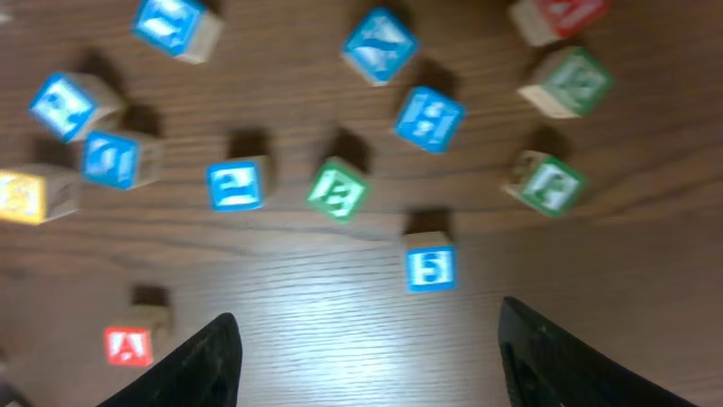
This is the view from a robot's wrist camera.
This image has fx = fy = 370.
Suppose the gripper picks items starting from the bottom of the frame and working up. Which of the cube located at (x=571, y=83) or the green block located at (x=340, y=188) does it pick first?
The green block
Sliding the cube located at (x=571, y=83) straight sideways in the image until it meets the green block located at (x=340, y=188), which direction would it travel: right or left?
Left
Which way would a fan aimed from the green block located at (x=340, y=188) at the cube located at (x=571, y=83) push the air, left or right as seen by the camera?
Right
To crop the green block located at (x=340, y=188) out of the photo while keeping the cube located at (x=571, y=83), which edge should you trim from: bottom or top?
Bottom
